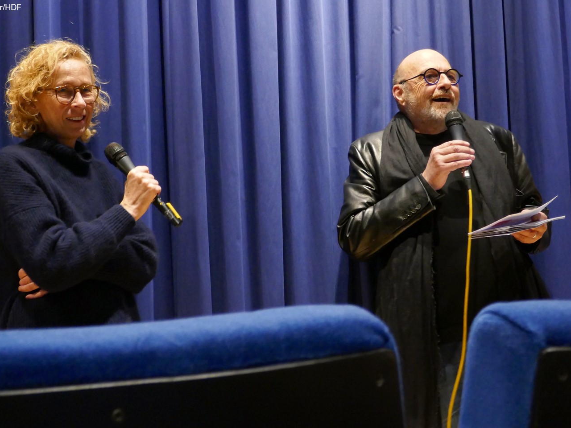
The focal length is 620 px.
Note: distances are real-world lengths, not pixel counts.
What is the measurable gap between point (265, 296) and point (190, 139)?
674 mm

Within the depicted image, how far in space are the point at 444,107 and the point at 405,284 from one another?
749 millimetres

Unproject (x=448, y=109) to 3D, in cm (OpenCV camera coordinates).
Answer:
(65, -42, 248)

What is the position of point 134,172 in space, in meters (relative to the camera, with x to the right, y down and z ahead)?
(-0.42, -0.12, 1.76)

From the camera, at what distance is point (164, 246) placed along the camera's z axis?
94.5 inches

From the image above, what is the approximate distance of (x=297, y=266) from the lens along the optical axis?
2.51 metres

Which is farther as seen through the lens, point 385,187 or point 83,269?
point 385,187

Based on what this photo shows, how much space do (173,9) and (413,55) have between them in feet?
3.22

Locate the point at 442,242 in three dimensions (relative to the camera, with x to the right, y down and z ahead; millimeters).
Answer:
(577, 106, 2285)

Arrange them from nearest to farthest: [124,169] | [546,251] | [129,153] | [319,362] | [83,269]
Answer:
[319,362] < [83,269] < [124,169] < [129,153] < [546,251]

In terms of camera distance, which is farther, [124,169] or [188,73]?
[188,73]

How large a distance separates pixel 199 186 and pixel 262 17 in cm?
74

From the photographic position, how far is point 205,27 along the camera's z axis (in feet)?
8.22

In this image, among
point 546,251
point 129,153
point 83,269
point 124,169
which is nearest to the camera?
point 83,269

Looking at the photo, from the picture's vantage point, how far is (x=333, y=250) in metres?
2.55

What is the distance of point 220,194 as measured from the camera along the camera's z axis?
8.06ft

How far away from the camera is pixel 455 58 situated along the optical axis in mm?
2758

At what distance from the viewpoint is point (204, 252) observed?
233 cm

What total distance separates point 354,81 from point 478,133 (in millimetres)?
576

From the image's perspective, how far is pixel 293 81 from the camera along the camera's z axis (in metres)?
2.55

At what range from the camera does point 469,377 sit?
22.3 inches

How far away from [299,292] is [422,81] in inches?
38.4

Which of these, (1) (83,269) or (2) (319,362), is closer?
(2) (319,362)
